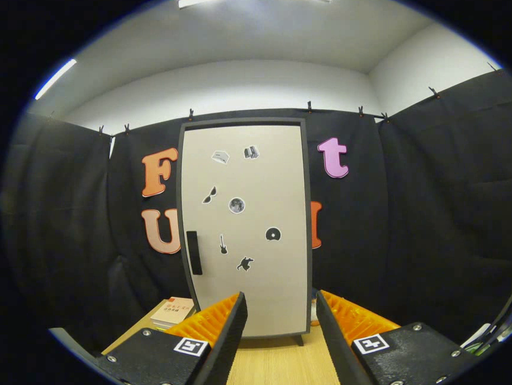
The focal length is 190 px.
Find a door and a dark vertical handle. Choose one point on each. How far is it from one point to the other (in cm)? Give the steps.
Door: at (256, 188), depth ≈ 53.3 cm
Dark vertical handle: at (194, 252), depth ≈ 50.0 cm
Gap across the image ≈ 26.9 cm
Depth gap = 53.3 - 50.0 = 3.3 cm
Straight-line distance = √(gap across the image² + depth gap²) = √(26.9² + 3.3²) = 27.1 cm
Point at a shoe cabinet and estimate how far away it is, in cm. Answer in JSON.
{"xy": [245, 227], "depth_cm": 53.5}
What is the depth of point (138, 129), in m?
0.970
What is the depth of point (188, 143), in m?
0.499
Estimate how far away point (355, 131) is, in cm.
111.2
